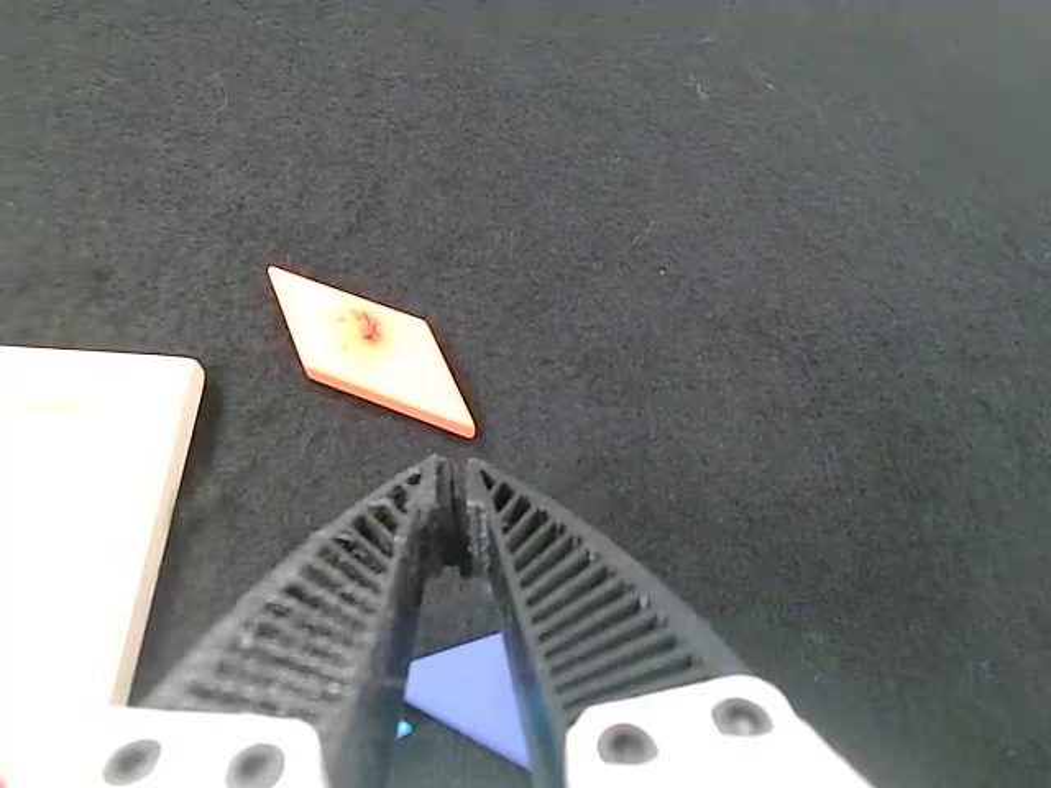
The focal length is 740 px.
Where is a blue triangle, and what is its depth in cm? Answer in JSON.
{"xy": [468, 690], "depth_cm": 16.1}
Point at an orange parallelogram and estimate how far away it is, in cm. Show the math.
Position in the image: (370, 348)
Edge pixels: (355, 395), (388, 307)
Size in the image = √((388 - 355)² + (395 - 307)²) = 94 px
Real size ≈ 2.6 cm
Depth = focal length × real size / size in the image = 740 × 2.6 / 94 = 20.5 cm
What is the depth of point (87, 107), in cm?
24.5
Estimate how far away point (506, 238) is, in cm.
23.3
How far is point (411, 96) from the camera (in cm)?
26.0
